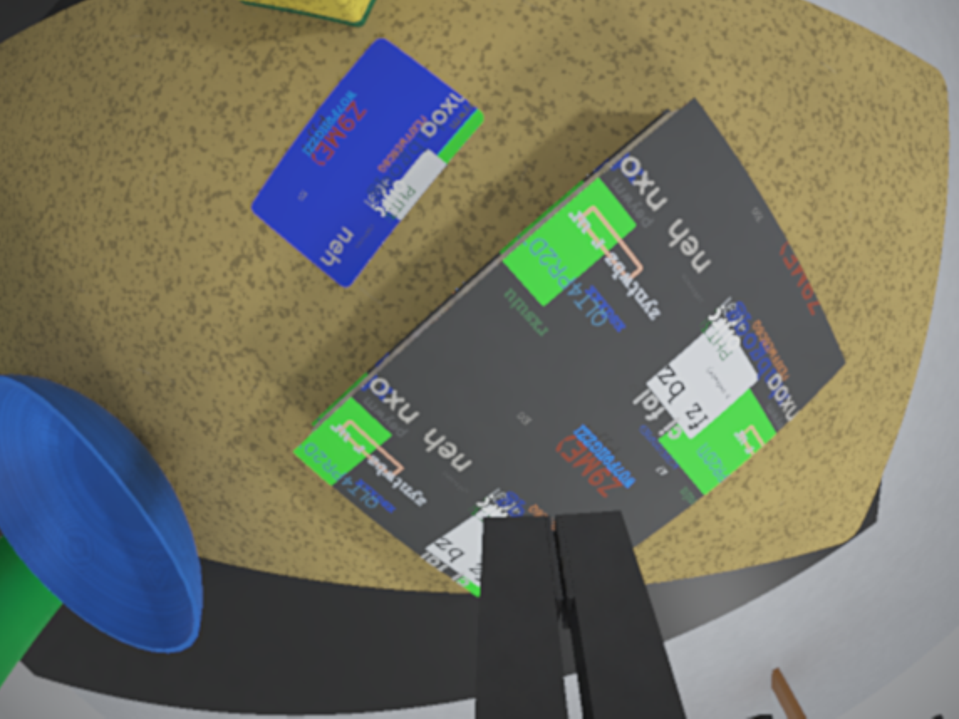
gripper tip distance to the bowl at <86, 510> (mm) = 307
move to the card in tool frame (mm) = left by 61 / up by 78 / forward by 101
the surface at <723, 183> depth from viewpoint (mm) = 146
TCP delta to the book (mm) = right by 22 / up by 7 / forward by 78
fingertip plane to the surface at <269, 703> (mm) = 81
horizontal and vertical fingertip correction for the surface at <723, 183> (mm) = right by 69 / up by 71
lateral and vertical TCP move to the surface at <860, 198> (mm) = right by 169 / up by 74
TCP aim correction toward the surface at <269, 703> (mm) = left by 205 / down by 321
